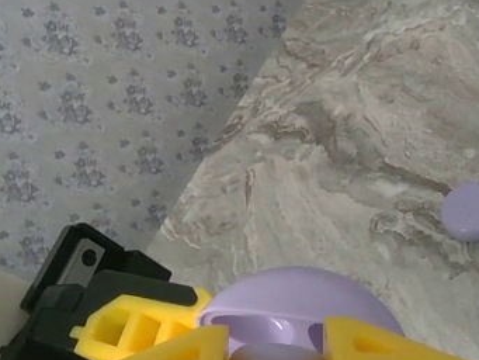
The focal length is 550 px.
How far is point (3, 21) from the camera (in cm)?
61.8
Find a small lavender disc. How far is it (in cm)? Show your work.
Position in the image: (472, 211)
Endpoints: (472, 182), (472, 241)
Size in pixels = 241 - 182 = 59 px
Actual size ≈ 4.8 cm
Distance from the camera = focal length · actual size / size in pixels = 550 · 4.8 / 59 = 44.7 cm
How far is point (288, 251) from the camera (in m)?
0.56
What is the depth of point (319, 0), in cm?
77.8
